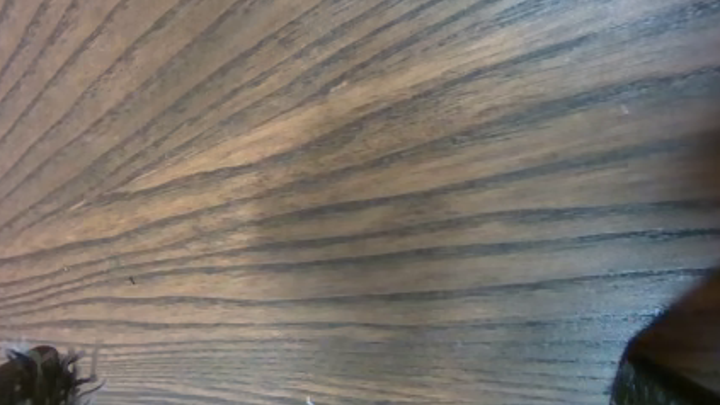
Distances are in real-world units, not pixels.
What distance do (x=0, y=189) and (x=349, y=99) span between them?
6.31 inches

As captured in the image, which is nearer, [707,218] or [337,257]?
[707,218]

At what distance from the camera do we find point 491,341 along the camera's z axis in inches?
4.37

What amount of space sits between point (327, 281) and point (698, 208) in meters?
0.08

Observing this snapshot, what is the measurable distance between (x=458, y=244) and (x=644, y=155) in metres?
0.04

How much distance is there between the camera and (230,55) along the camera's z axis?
0.373ft

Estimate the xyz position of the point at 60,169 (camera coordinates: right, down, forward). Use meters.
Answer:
(-0.093, -0.010, 0.169)

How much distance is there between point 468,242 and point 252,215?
0.05 m

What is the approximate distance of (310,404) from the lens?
0.15m

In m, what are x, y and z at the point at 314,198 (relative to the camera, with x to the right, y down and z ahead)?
(-0.010, -0.001, 0.119)

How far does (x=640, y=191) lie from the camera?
0.274ft

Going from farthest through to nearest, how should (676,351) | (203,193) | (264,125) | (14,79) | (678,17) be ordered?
1. (14,79)
2. (203,193)
3. (264,125)
4. (676,351)
5. (678,17)

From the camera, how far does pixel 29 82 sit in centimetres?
15.7

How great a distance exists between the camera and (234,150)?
0.13 m

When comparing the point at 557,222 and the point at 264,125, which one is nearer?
the point at 557,222

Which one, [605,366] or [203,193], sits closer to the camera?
[605,366]

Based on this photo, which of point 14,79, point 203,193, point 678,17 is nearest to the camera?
point 678,17

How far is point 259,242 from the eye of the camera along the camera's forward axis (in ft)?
0.44

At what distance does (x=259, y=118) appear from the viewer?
0.12m

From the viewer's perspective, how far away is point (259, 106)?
0.379 feet

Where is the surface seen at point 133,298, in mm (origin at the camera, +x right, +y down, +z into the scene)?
(-74, 31, 180)

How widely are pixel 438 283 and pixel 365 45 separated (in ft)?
0.16

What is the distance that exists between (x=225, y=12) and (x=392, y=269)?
0.06 meters
